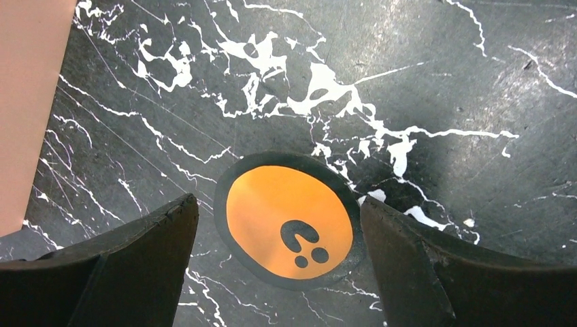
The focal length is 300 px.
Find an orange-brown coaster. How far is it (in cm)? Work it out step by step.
Pixel: (287, 221)
Opposite edges: (278, 152), (297, 289)
Size in pixels = √((297 − 278)² + (289 − 152)²) = 138 px
Actual size ≈ 8.3 cm
Depth = focal length × actual size / size in pixels = 300 × 8.3 / 138 = 18.0 cm
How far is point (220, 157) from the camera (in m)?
0.17
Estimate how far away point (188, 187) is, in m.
0.19
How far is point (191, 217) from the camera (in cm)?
14.0
